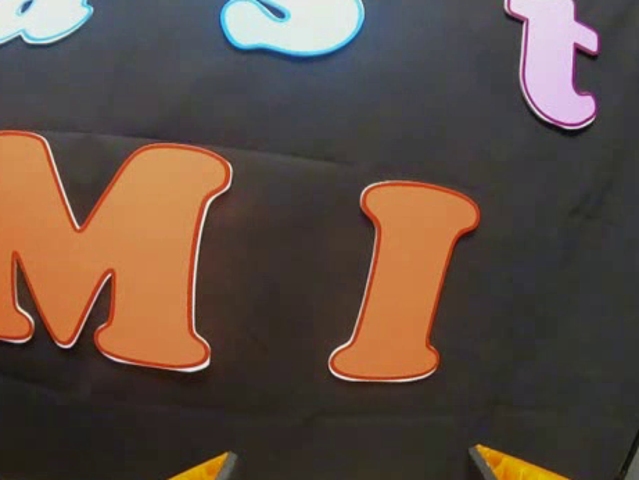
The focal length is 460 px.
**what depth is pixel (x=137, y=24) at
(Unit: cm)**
46.9 cm

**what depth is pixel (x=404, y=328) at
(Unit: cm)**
56.6 cm

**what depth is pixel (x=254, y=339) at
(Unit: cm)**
53.2 cm

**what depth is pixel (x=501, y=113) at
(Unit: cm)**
55.6 cm

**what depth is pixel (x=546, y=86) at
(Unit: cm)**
56.6 cm

